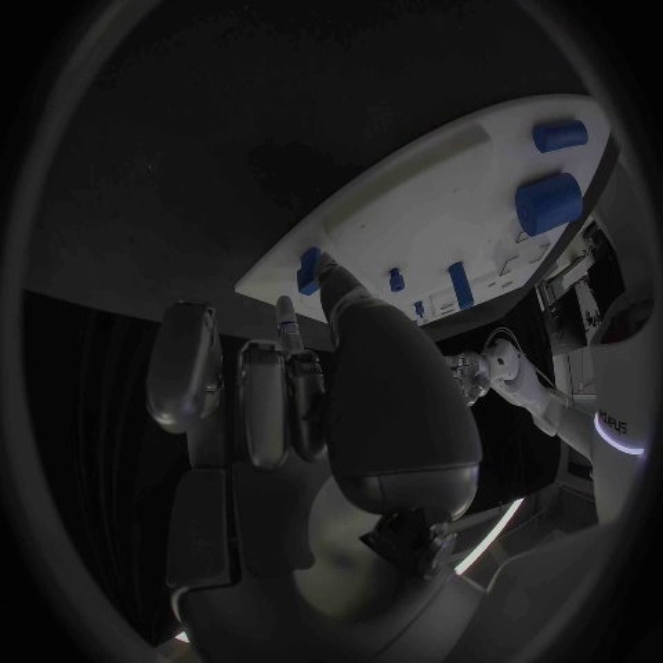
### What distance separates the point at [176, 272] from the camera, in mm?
134mm

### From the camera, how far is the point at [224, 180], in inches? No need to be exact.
3in

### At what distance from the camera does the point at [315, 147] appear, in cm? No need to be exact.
8cm

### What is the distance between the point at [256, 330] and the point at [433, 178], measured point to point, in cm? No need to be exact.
28cm

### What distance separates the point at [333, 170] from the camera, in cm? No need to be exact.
9cm

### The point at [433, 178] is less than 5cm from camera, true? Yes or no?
no

